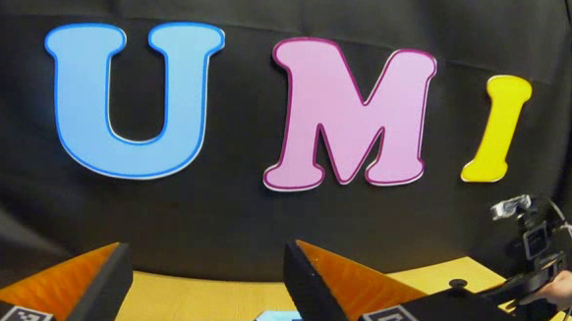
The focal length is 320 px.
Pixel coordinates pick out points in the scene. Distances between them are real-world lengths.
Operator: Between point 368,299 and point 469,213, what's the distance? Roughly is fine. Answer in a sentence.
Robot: The segment joining point 368,299 and point 469,213 has a length of 82cm.
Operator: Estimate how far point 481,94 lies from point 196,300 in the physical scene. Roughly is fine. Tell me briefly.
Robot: The estimated distance from point 481,94 to point 196,300 is 82cm.
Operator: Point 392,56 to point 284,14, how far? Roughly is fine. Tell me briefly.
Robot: The estimated distance from point 284,14 to point 392,56 is 23cm.
